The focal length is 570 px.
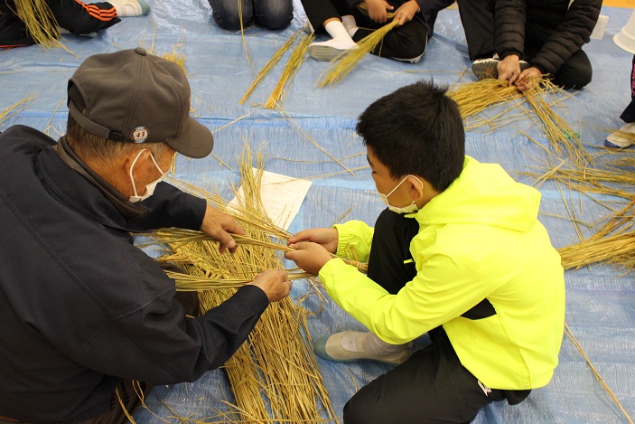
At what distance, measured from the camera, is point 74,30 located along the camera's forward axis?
120 inches

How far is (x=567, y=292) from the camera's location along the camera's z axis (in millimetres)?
1988

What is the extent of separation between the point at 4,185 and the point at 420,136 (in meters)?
0.83

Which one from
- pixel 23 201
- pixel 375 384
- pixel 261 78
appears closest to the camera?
pixel 23 201

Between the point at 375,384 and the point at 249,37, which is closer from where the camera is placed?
the point at 375,384

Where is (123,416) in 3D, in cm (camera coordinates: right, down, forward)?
(-51, 54, 148)

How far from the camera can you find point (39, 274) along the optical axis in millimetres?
991

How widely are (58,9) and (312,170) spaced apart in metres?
1.74

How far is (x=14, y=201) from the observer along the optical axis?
40.1 inches

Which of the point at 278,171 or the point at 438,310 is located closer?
the point at 438,310

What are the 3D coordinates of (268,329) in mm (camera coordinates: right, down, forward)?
(-147, 353, 1708)

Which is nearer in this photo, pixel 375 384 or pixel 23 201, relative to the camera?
pixel 23 201

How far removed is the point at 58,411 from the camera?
1244 millimetres

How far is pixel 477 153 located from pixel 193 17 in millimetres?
1884

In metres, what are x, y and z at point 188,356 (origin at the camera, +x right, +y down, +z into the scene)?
(-0.27, 0.30, 1.17)

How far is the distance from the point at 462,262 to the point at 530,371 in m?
0.41

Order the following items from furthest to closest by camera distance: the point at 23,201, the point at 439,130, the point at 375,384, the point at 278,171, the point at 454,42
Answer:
1. the point at 454,42
2. the point at 278,171
3. the point at 375,384
4. the point at 439,130
5. the point at 23,201

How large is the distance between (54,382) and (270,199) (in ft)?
3.90

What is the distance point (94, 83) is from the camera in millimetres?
1033

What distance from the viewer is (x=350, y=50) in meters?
2.99

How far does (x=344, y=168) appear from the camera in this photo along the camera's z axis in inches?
94.2

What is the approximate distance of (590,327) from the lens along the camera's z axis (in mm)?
1875

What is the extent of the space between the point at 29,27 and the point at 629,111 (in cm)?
297
